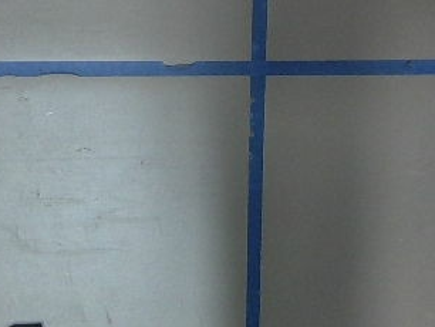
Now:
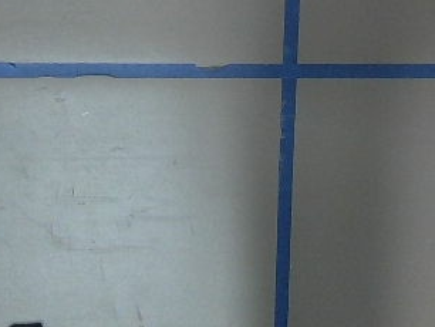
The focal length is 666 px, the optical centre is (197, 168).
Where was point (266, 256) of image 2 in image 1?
[237, 256]
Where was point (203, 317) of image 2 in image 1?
[174, 319]
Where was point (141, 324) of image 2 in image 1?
out of view
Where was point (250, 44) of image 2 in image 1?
[218, 41]
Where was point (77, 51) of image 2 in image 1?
[40, 50]
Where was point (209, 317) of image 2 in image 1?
[180, 319]
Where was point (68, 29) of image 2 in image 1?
[30, 26]
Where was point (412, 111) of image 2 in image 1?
[383, 108]
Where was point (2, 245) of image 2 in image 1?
out of view
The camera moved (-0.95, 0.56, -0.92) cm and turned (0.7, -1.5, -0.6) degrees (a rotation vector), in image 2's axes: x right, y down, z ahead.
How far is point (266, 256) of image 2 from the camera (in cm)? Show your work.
Same point in image 1: (237, 256)
Lens distortion: small
With the camera's turn undone = (237, 256) rotated by (-0.7, 1.5, 0.6) degrees = (254, 265)
Disparity in x = 254 − 266 = -12 px
Pixels from centre = 254 − 197 = 57 px
Depth = (focal length × move right − pixels from centre × move ahead) / disparity = (666 × (-0.95) − 57 × (-0.92)) / (-12) = (-632.7 − (-52.44)) / (-12) = -580.26 / (-12) = 48.4 cm
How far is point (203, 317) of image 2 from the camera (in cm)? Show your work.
Same point in image 1: (174, 319)
Lens distortion: small
With the camera's turn undone = (174, 319) rotated by (-0.7, 1.5, 0.6) degrees = (190, 327)
Disparity in x = 190 − 203 = -13 px
Pixels from centre = 190 − 197 = -7 px
Depth = (focal length × move right − pixels from centre × move ahead) / disparity = (666 × (-0.95) − (-7) × (-0.92)) / (-13) = (-632.7 − 6.44) / (-13) = -639.14 / (-13) = 49.2 cm
